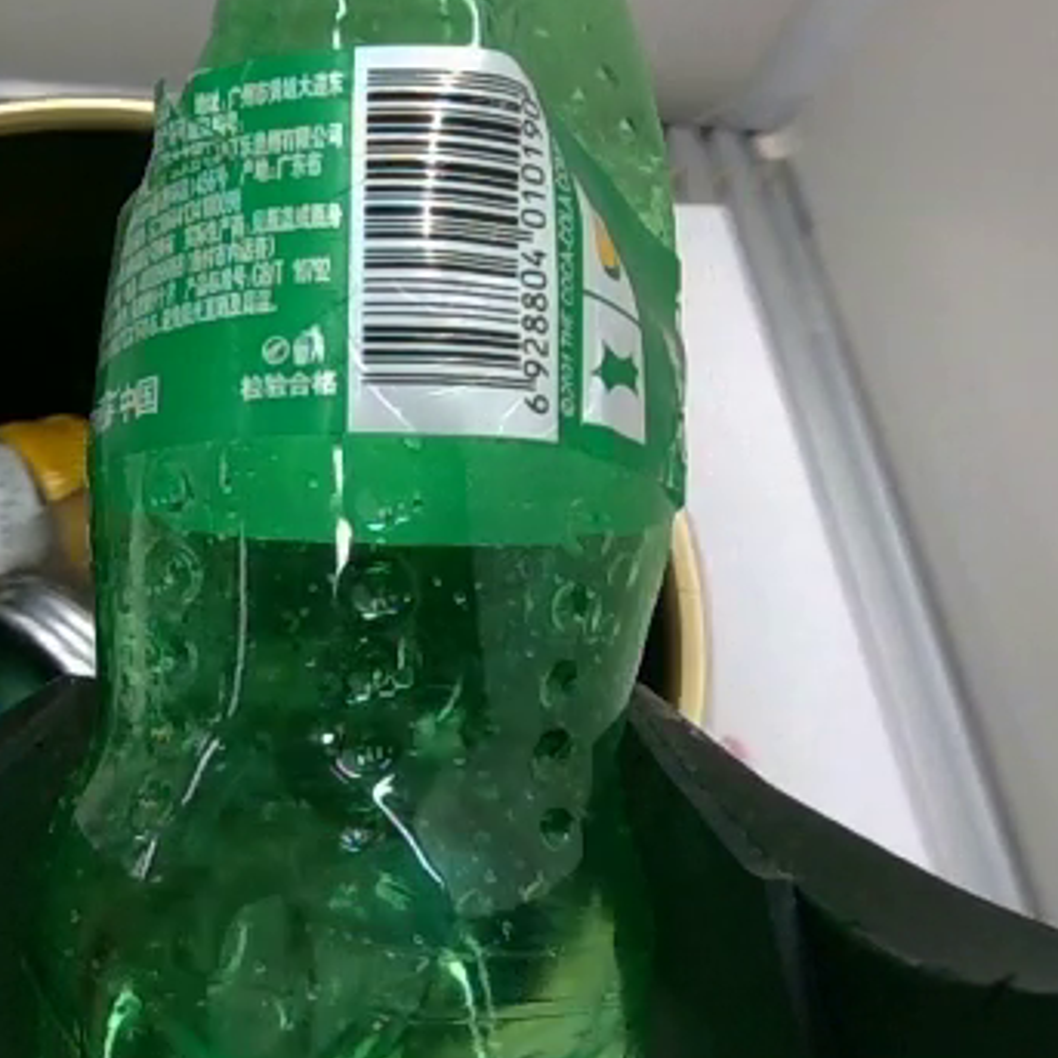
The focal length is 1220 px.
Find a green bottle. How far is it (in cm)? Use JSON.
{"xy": [343, 929], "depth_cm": 10.1}
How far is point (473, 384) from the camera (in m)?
0.103
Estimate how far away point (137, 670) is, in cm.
11.2
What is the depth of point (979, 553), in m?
0.588
